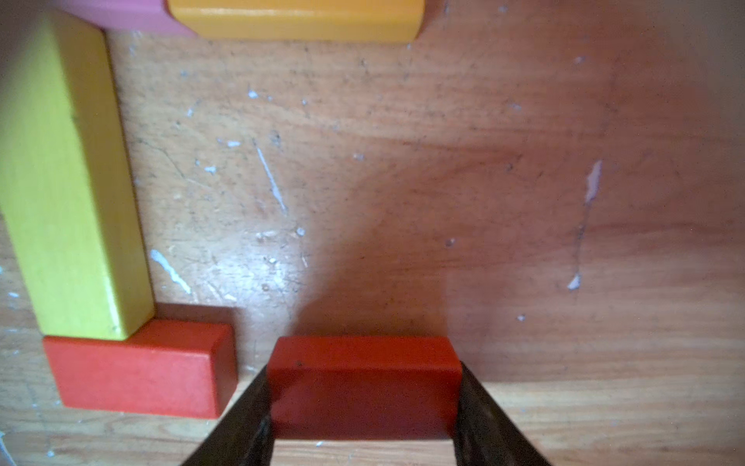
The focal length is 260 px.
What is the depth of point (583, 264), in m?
0.095
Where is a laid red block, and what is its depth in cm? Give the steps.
Position in the image: (141, 367)
Edges: (136, 413), (142, 327)
Size in the image = sqrt((142 - 136)^2 + (413 - 327)^2) = 86 px
True size: about 3.0 cm
Distance from the camera = focal length * true size / size in the image = 260 * 3.0 / 86 = 9.1 cm
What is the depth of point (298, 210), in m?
0.092
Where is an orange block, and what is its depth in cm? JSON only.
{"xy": [298, 19], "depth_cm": 6.4}
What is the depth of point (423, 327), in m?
0.103
